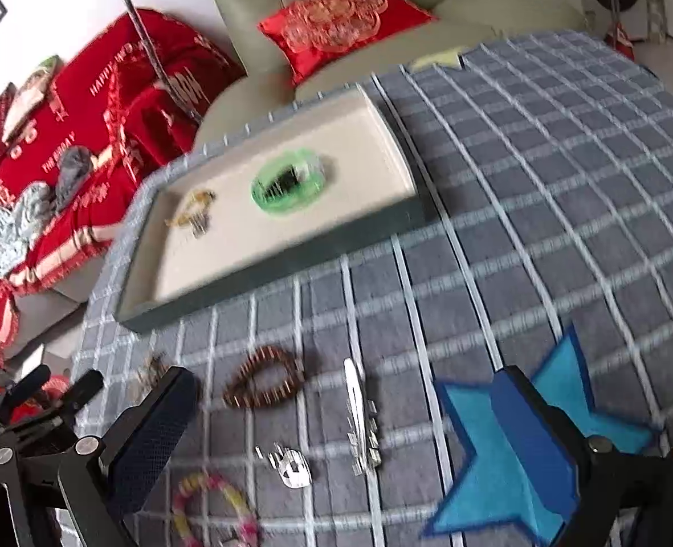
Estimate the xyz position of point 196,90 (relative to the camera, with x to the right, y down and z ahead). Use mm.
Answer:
(-506, -656, 1066)

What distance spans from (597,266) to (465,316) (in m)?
0.09

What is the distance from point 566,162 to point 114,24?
1.75m

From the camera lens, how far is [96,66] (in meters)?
1.10

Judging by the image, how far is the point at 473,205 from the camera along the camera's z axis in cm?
23.6

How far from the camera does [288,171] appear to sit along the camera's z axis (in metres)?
0.32

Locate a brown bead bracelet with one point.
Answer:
[266,379]

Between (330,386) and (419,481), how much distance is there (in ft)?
0.26

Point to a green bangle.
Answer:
(289, 186)

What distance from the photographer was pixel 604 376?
0.14 meters

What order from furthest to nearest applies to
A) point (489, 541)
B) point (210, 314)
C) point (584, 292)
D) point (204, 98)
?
point (204, 98), point (210, 314), point (584, 292), point (489, 541)

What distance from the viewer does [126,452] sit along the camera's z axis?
66mm

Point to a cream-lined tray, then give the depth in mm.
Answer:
(266, 274), 258 mm

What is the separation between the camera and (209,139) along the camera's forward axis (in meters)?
0.70

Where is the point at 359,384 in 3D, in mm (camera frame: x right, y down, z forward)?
(13, 62, 189)

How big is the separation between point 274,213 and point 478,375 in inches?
8.82

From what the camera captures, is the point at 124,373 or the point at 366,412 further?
the point at 124,373

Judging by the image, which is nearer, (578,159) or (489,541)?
(489,541)

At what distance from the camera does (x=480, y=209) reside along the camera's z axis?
23.1 centimetres

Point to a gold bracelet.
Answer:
(192, 209)

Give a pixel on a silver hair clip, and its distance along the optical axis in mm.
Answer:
[361, 422], 178 mm

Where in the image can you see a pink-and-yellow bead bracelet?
[215, 519]

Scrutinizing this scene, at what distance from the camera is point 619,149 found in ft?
0.67
